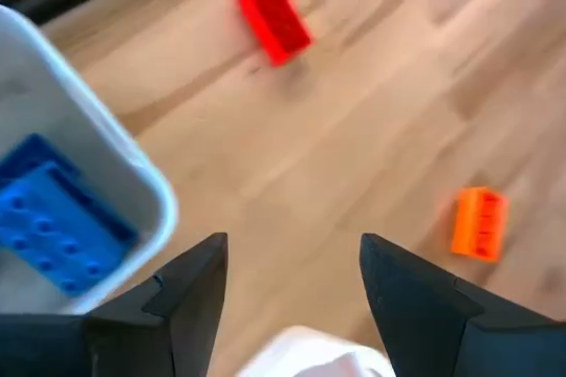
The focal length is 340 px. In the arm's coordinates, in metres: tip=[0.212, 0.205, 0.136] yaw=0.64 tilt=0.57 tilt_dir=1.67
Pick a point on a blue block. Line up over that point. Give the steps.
Blue block: pixel (34, 218)
Spot straight below the gripper: (217, 243)
Gap right in the image ≈ -0.105 m
Gap up in the image ≈ 0.015 m
Image right, in the arm's axes = (cos(yaw), sin(yaw)) = (cos(0.64), sin(0.64)) = (0.802, 0.597)
Image up, in the arm's axes = (-sin(yaw), cos(yaw)) = (-0.597, 0.802)
Move = gap right * image right + gap up * image up = -0.105 * (0.802, 0.597) + 0.015 * (-0.597, 0.802) = (-0.093, -0.051) m
Target = tip + move = (0.212, 0.205) + (-0.093, -0.051) = (0.119, 0.154) m
Length of the move = sqrt((-0.093)^2 + (-0.051)^2) = 0.106 m
Already lined up (within 0.02 m)? 0.106 >= 0.02, so no
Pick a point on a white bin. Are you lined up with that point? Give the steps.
White bin: pixel (8, 92)
Spot straight below the gripper: (217, 243)
Gap right in the image ≈ -0.138 m
Gap up in the image ≈ 0.096 m
Image right, in the arm's axes = (cos(yaw), sin(yaw)) = (cos(0.64), sin(0.64)) = (0.802, 0.597)
Image up, in the arm's axes = (-sin(yaw), cos(yaw)) = (-0.597, 0.802)
Move = gap right * image right + gap up * image up = -0.138 * (0.802, 0.597) + 0.096 * (-0.597, 0.802) = (-0.168, -0.005) m
Target = tip + move = (0.212, 0.205) + (-0.168, -0.005) = (0.044, 0.200) m
Length of the move = sqrt((-0.168)^2 + (-0.005)^2) = 0.168 m
Lined up (within 0.02 m)? 0.168 >= 0.02, so no
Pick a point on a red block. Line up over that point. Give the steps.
Red block: pixel (277, 24)
Spot straight below the gripper: (217, 243)
Gap right in the image ≈ 0.038 m
Gap up in the image ≈ 0.170 m
Image right, in the arm's axes = (cos(yaw), sin(yaw)) = (cos(0.64), sin(0.64)) = (0.802, 0.597)
Image up, in the arm's axes = (-sin(yaw), cos(yaw)) = (-0.597, 0.802)
Move = gap right * image right + gap up * image up = 0.038 * (0.802, 0.597) + 0.170 * (-0.597, 0.802) = (-0.071, 0.159) m
Target = tip + move = (0.212, 0.205) + (-0.071, 0.159) = (0.141, 0.364) m
Length of the move = sqrt((-0.071)^2 + 0.159^2) = 0.174 m
Already lined up (within 0.02 m)? 0.174 >= 0.02, so no
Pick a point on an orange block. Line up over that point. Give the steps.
Orange block: pixel (481, 203)
Spot straight below the gripper: (217, 243)
Gap right in the image ≈ 0.246 m
Gap up in the image ≈ 0.036 m
Image right, in the arm's axes = (cos(yaw), sin(yaw)) = (cos(0.64), sin(0.64)) = (0.802, 0.597)
Image up, in the arm's axes = (-sin(yaw), cos(yaw)) = (-0.597, 0.802)
Move = gap right * image right + gap up * image up = 0.246 * (0.802, 0.597) + 0.036 * (-0.597, 0.802) = (0.176, 0.176) m
Target = tip + move = (0.212, 0.205) + (0.176, 0.176) = (0.388, 0.381) m
Length of the move = sqrt(0.176^2 + 0.176^2) = 0.249 m
Already lined up (within 0.02 m)? 0.249 >= 0.02, so no
